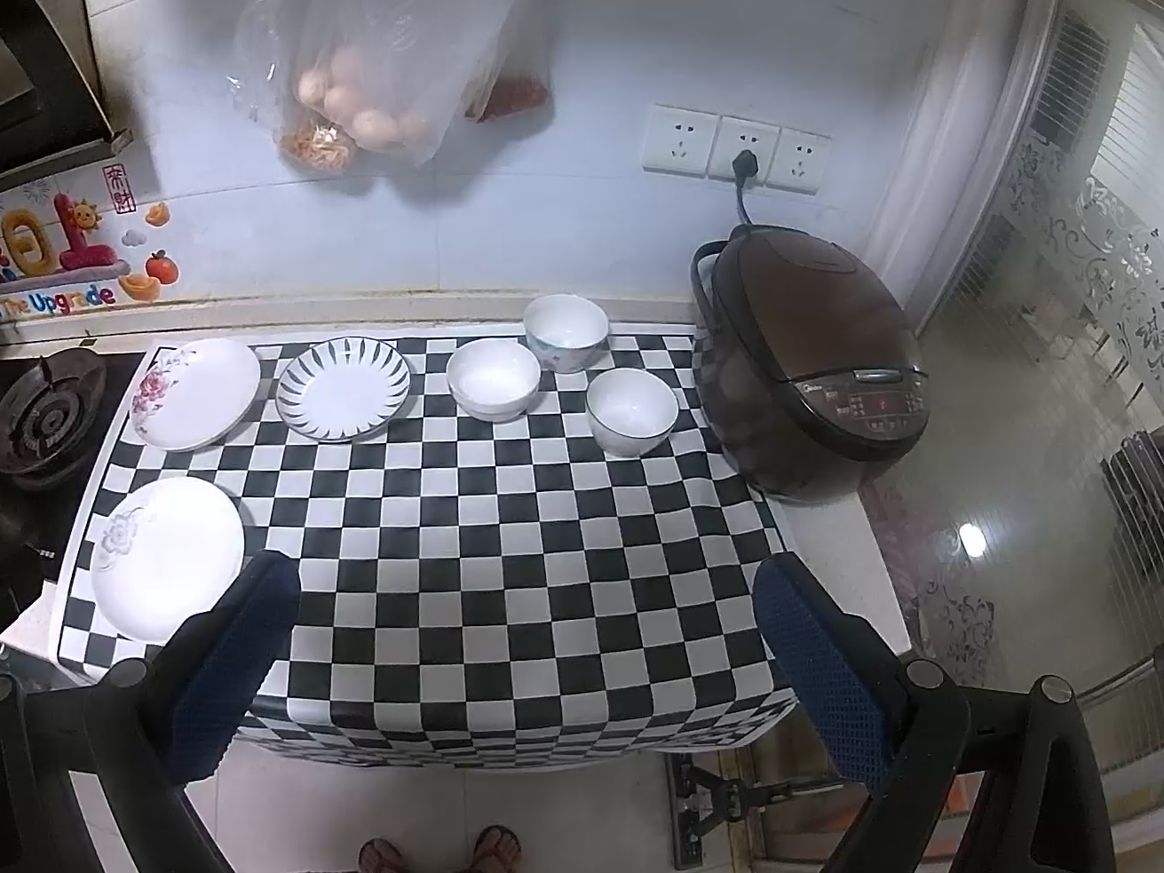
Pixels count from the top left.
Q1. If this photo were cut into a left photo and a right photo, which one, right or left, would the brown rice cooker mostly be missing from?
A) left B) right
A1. A) left

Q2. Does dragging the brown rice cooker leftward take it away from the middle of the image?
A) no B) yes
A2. A) no

